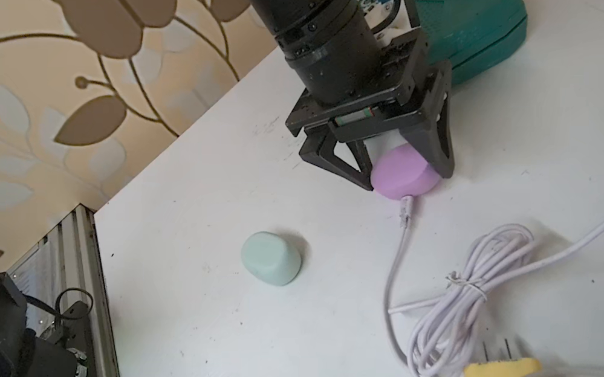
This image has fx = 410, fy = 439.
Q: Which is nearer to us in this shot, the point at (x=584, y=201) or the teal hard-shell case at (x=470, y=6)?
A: the point at (x=584, y=201)
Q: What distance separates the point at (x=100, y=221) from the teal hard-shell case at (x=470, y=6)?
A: 53.4 centimeters
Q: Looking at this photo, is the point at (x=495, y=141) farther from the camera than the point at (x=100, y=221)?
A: no
